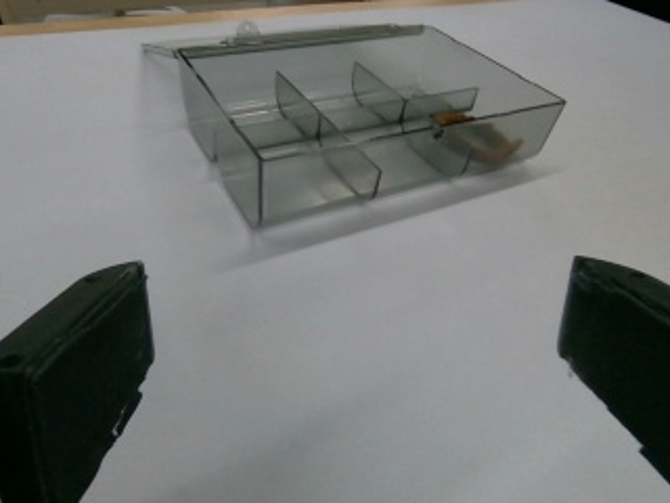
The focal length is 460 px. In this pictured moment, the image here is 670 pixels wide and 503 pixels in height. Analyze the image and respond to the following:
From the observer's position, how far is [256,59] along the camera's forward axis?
278 mm

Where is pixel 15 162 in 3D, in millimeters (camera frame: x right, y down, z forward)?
(-171, -48, 232)

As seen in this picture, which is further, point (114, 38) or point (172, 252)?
point (114, 38)

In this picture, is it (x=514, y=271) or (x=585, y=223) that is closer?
(x=514, y=271)

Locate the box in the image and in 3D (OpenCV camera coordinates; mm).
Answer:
[367,126], at (19, -76, 280)

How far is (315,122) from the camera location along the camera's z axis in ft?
0.83

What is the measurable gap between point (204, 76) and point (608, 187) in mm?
251

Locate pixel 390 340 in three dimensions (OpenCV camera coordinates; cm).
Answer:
(2.1, 3.5, 17.8)

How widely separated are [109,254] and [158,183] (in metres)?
0.05

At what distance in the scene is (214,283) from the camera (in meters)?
0.19

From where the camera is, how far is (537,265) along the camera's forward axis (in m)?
0.22

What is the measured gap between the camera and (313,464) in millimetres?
140

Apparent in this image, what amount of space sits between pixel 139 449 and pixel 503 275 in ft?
0.54

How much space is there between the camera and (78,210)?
210 mm

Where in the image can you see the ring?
(480, 137)

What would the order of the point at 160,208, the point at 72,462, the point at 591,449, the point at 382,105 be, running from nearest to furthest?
the point at 72,462 → the point at 591,449 → the point at 160,208 → the point at 382,105

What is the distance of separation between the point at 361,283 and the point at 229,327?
0.06 m

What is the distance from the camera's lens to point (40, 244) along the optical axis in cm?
19.2

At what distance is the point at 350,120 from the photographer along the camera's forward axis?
0.29 meters
